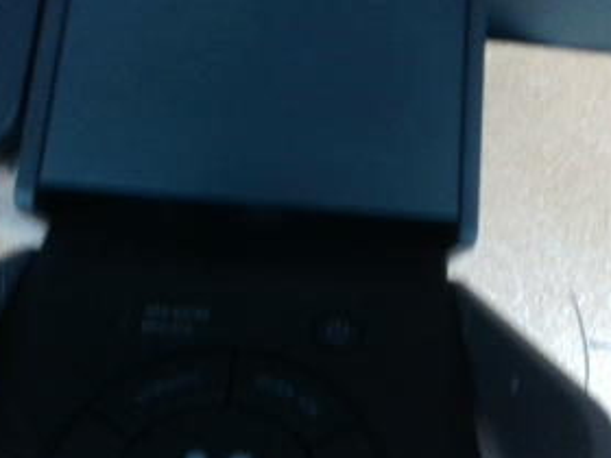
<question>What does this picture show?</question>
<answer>It is a dim, blurry close-up of a dark device with a power button and a curved set of labelled buttons, below a flat dark blue panel, with a speckled tan surface beside it.</answer>
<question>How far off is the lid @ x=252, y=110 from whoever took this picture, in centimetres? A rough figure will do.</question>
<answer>18</answer>
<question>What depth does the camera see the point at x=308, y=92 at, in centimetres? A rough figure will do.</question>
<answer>18</answer>
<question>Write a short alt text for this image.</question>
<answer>Blurry close-up of a dark device with labelled buttons on a speckled tan surface.</answer>
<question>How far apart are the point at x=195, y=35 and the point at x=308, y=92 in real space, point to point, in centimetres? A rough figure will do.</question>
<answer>3</answer>
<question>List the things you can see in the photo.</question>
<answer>A dark device with buttons, a flat dark blue panel and a speckled tan surface.</answer>
